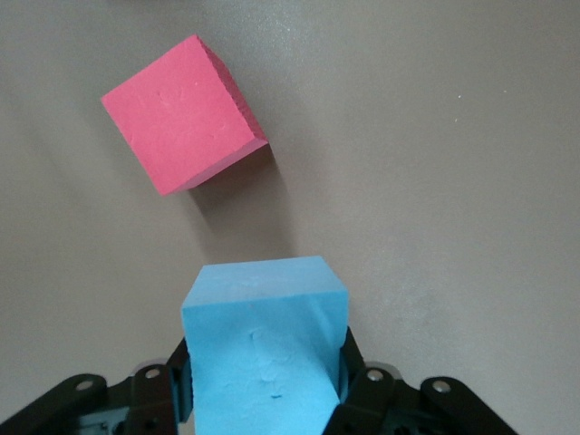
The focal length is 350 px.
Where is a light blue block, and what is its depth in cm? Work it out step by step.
Pixel: (265, 322)
Edges: (188, 345), (341, 345)
Size in pixels = 341 - 188 = 153 px
Real size ≈ 5.6 cm
Depth = focal length × real size / size in pixels = 350 × 5.6 / 153 = 12.8 cm
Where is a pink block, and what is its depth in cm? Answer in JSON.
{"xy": [182, 113], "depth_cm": 18.3}
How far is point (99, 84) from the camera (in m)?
0.240
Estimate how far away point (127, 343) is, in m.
0.277
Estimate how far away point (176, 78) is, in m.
0.180
